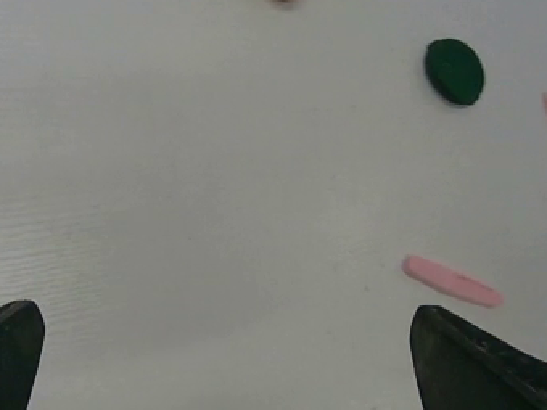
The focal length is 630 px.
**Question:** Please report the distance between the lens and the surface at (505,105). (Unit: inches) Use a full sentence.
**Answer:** The distance from the camera to the surface at (505,105) is 19.4 in.

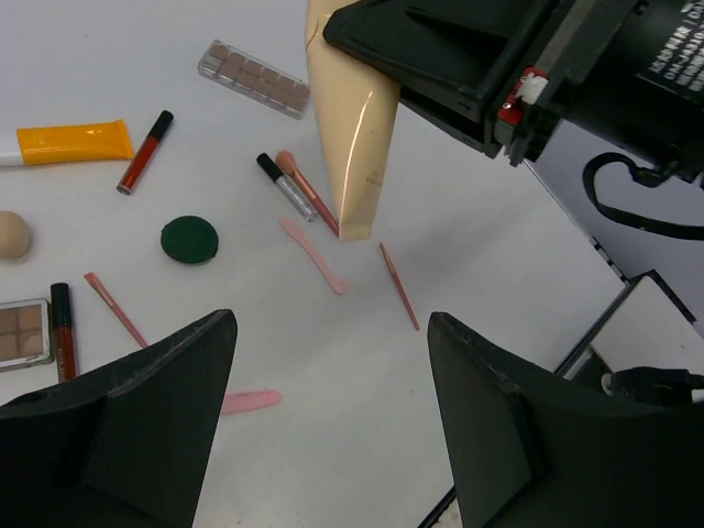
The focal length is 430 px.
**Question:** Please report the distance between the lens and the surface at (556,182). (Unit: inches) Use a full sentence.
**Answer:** The distance from the camera to the surface at (556,182) is 26.3 in.

